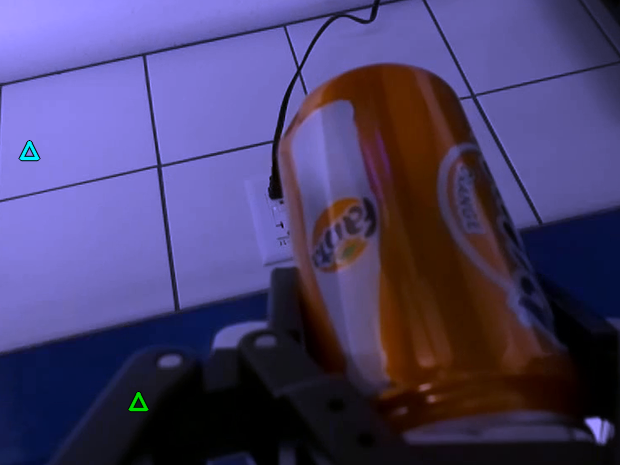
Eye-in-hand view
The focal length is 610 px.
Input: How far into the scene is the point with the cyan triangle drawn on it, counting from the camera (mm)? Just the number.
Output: 775
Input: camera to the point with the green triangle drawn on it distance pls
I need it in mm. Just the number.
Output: 102
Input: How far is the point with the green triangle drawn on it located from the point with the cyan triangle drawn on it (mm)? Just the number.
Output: 762
